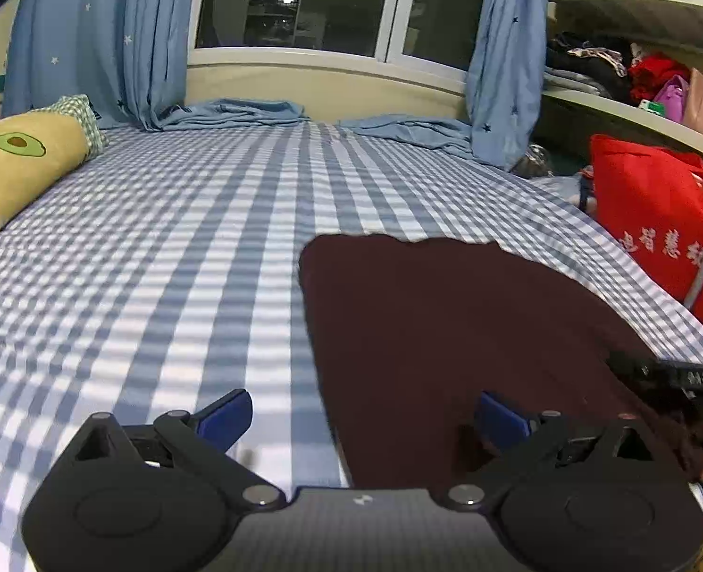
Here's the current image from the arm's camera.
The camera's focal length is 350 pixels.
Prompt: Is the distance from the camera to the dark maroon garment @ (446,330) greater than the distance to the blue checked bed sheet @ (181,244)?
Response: no

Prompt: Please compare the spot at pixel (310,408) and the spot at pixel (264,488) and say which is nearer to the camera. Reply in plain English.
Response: The spot at pixel (264,488) is the nearer one.

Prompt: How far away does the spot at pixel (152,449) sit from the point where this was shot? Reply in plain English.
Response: Its depth is about 3.1 inches.

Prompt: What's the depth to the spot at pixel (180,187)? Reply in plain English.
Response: Looks like 21.0 inches.

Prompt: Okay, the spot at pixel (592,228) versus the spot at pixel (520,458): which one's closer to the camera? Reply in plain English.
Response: The spot at pixel (520,458) is the nearer one.

